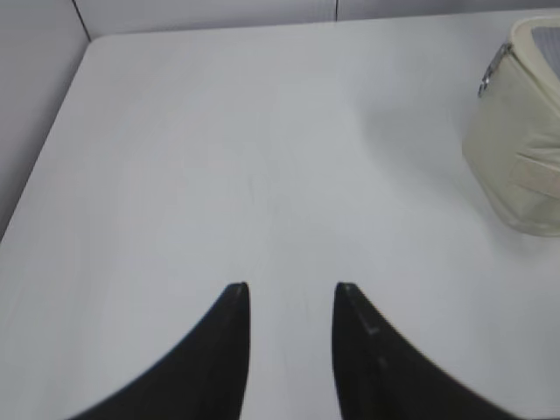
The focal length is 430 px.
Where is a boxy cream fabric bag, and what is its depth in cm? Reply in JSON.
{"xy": [512, 142], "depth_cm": 36.3}
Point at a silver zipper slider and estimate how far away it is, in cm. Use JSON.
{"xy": [506, 47], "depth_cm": 36.2}
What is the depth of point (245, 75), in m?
0.574
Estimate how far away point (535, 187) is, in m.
0.356
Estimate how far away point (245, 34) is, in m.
0.638
